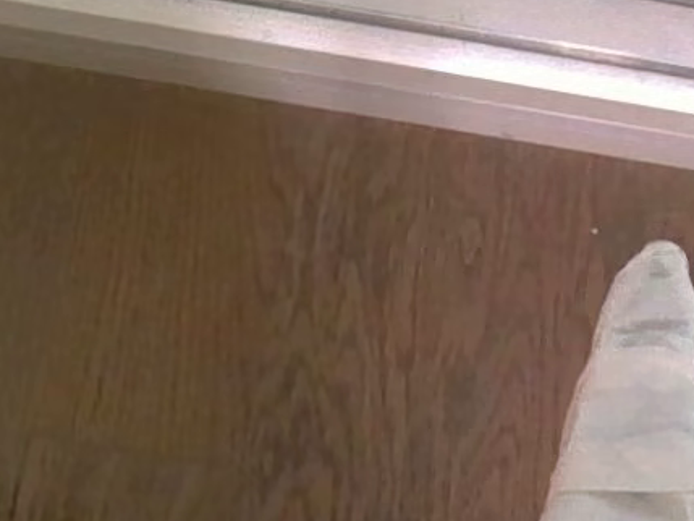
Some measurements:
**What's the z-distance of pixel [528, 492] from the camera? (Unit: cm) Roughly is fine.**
I'd estimate 53 centimetres.

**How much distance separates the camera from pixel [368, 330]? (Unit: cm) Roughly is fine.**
About 57 centimetres.

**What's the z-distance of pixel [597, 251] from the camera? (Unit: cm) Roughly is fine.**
Depth: 56 centimetres.

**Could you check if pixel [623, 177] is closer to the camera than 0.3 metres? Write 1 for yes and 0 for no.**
0

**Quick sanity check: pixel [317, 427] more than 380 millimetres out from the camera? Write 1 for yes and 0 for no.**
1

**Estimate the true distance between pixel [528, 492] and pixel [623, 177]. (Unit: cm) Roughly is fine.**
It's about 18 centimetres.

